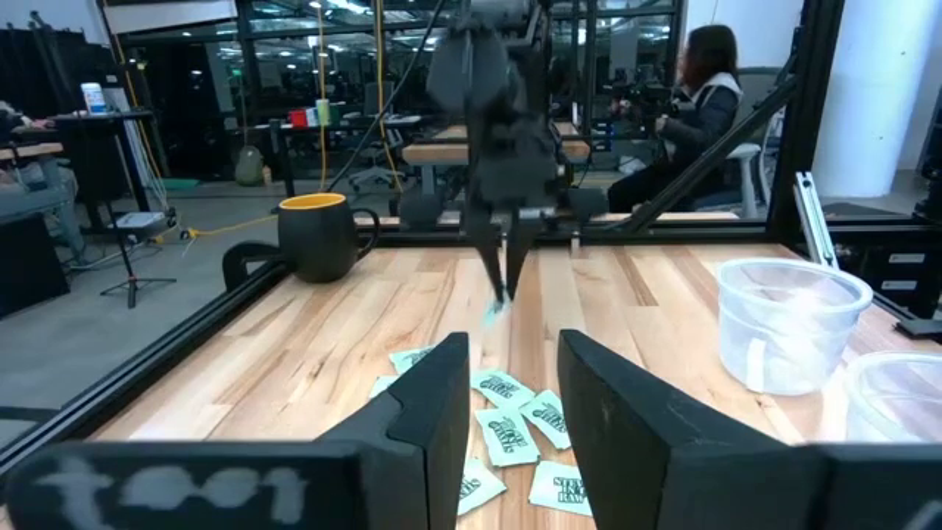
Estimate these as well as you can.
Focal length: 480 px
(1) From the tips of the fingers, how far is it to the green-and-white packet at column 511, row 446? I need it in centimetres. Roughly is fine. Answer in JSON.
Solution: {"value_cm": 25}
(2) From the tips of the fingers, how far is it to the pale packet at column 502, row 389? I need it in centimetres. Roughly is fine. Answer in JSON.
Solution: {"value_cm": 31}
